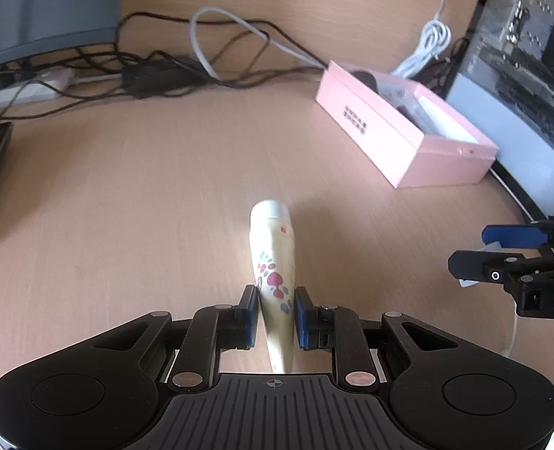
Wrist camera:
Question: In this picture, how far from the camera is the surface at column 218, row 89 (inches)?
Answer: 14.4

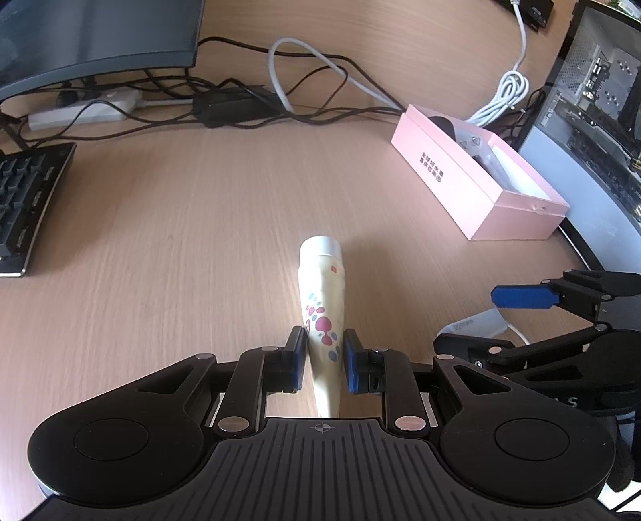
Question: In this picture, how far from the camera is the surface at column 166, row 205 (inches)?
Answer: 8.5

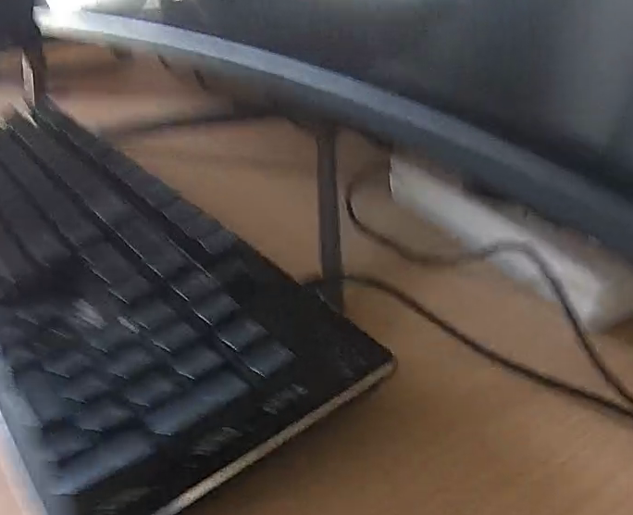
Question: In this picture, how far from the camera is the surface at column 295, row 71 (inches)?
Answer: 14.0

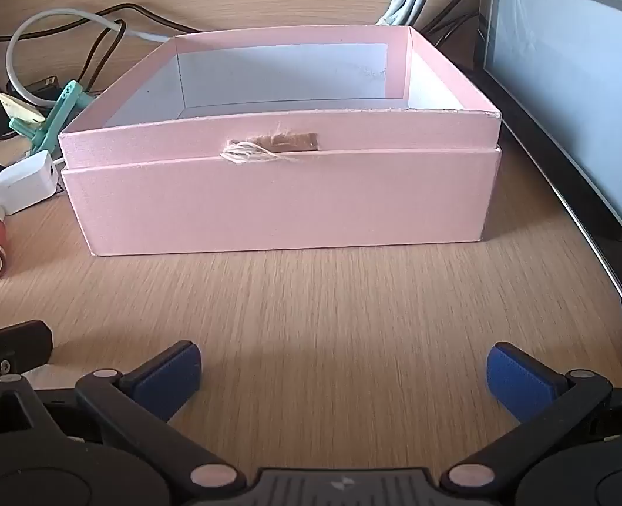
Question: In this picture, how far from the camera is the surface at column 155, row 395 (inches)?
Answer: 3.9

